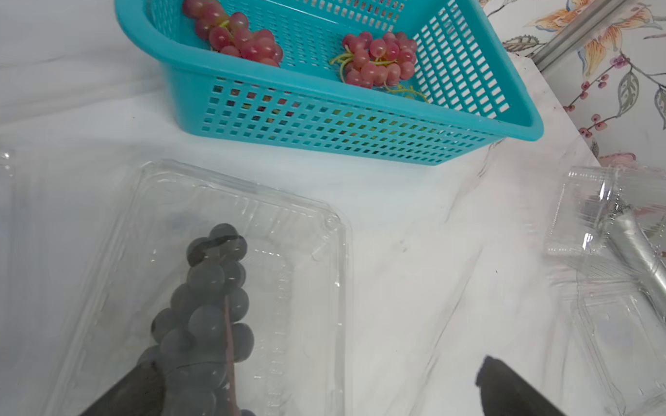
[request] Range to the teal basket at (316, 123) in centimetres?
[reply] roughly 25.1 cm
[request] depth from camera for the point at (34, 323)
Measure in centimetres.
[reply] roughly 17.0 cm
[request] What's the length of the vector from the teal basket at (316, 123) to the point at (282, 65) in centimetres?
[reply] roughly 12.5 cm
[request] What's the range from the camera to the dark grapes at (209, 314) in centimetres?
[reply] roughly 16.6 cm
[request] With the point at (361, 43) as zero, what's the depth of the point at (474, 169) in centimetres?
[reply] roughly 5.8 cm
[request] Find the real distance, not the image one, between the point at (530, 369) and the dark grapes at (209, 314). Measure in centimetres.
[reply] roughly 30.3 cm
[request] Check whether the point at (530, 369) lies at a greater depth than the point at (631, 166). Return a boolean.
[reply] false
